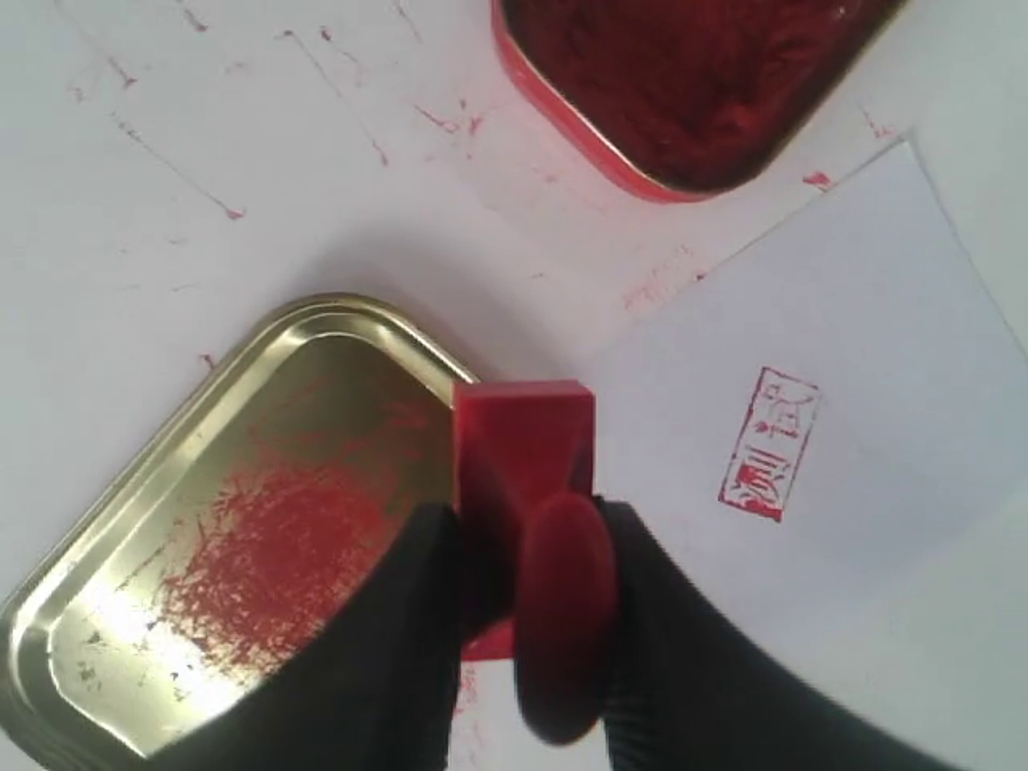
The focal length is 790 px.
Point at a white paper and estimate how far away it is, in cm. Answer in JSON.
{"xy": [900, 322], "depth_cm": 23.0}
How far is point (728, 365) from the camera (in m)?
0.222
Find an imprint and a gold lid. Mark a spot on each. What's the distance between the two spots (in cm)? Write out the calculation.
Imprint: pixel (771, 463), depth ≈ 22.5 cm
Gold lid: pixel (323, 387), depth ≈ 20.2 cm
Offset in the image plane ≈ 12.4 cm
Depth offset = 22.5 - 20.2 = 2.3 cm
Distance = sqrt(offset in the image plane^2 + depth offset^2) = sqrt(12.4^2 + 2.3^2) = 12.6 cm
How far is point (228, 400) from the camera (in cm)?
19.7
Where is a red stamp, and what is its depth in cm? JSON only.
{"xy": [526, 442], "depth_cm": 11.7}
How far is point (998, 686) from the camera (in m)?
0.236
